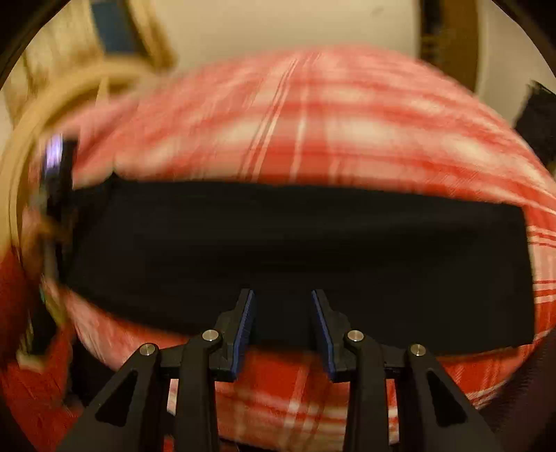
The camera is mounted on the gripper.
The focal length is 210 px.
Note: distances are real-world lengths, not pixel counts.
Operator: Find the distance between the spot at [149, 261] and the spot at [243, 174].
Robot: approximately 0.132 m
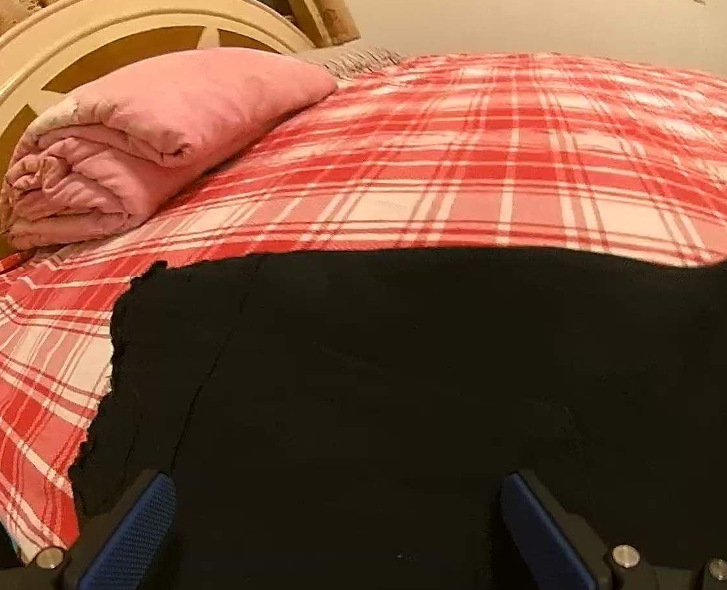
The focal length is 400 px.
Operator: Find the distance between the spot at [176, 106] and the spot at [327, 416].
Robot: approximately 0.425 m
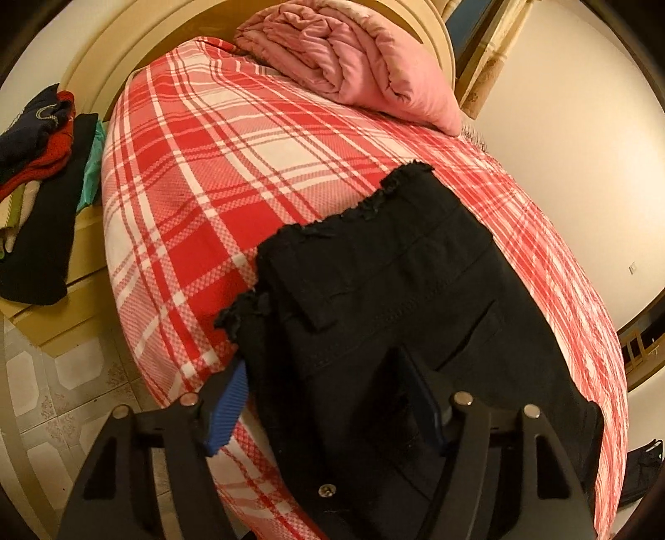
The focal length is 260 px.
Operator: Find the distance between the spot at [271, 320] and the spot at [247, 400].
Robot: approximately 0.041 m
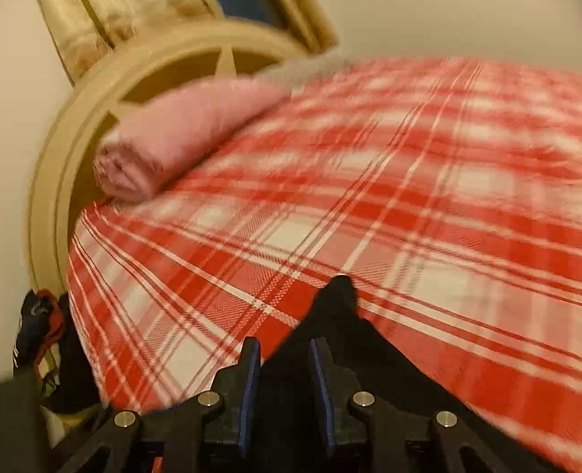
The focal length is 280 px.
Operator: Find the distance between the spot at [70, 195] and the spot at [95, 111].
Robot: approximately 0.339 m
